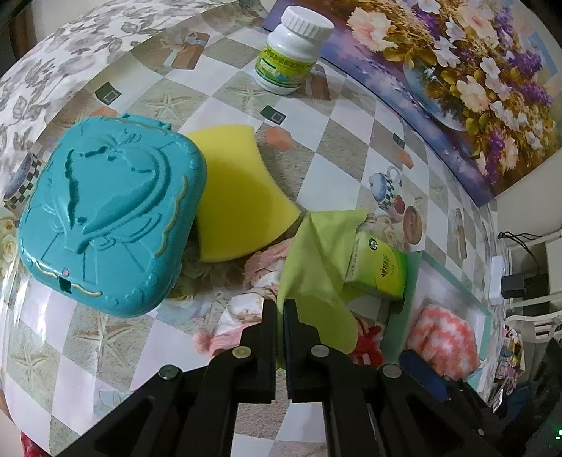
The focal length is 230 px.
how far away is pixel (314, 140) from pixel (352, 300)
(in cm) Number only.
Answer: 16.8
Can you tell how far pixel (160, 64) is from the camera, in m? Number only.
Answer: 0.188
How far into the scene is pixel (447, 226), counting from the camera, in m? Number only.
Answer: 0.305
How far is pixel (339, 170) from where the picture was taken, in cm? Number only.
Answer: 23.9
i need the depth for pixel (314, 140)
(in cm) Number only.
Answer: 23.9
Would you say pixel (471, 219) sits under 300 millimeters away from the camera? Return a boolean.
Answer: false
